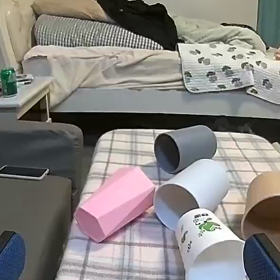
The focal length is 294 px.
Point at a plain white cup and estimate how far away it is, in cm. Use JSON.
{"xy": [191, 193], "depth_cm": 33.7}
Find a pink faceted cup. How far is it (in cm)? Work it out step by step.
Location: (113, 204)
Opposite edges: (84, 232), (147, 176)
Span in pixels = √((147 - 84)² + (232 - 176)²) = 84 px
Real span ≈ 10.8 cm
Depth = focal length × real span / span in pixels = 294 × 10.8 / 84 = 37.8 cm
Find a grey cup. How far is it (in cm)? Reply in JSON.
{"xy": [185, 148], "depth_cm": 48.3}
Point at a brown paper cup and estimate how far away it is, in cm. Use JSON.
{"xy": [277, 209], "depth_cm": 37.5}
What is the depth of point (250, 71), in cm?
146.7
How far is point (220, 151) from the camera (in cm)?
59.6
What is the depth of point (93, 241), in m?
0.35
